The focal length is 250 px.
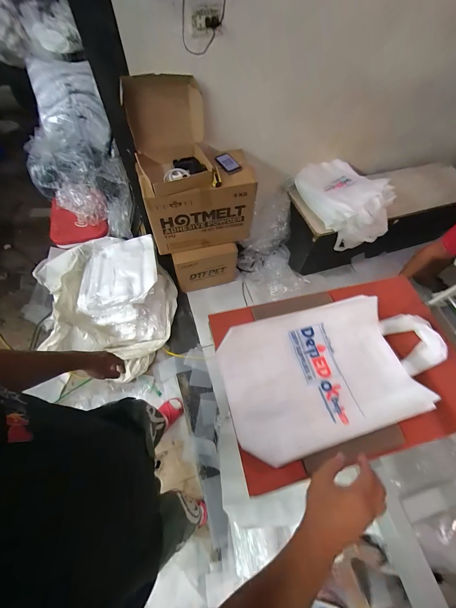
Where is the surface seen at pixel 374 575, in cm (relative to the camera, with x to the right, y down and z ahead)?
(63.1, 117.0, 105.9)

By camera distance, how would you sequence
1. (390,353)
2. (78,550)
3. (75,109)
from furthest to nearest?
(75,109) → (390,353) → (78,550)

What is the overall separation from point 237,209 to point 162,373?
3.322 feet

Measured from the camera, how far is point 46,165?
4.978ft

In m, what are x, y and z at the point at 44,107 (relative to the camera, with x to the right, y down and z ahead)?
(-1.200, -1.288, 1.610)

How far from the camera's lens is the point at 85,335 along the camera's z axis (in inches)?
50.21

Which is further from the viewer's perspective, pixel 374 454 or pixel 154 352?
pixel 154 352

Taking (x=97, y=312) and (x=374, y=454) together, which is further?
(x=97, y=312)

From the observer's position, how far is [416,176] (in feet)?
5.532

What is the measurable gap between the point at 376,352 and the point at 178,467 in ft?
3.743

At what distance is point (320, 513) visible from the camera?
35.2 cm

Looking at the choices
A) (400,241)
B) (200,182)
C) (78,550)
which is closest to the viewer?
(78,550)

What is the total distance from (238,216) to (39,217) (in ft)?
5.102

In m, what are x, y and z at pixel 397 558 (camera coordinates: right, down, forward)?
(0.481, 0.723, 0.699)

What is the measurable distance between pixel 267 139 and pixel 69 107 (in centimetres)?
126.8

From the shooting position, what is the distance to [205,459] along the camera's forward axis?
3.989ft

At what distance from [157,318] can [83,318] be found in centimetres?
38.8

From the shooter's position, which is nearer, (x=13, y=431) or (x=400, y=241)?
(x=13, y=431)

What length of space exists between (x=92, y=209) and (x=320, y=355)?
148.4 cm

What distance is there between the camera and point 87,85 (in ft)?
5.092

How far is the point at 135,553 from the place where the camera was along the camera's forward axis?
0.403 metres

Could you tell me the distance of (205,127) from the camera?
3.645 ft

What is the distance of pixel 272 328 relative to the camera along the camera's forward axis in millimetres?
614
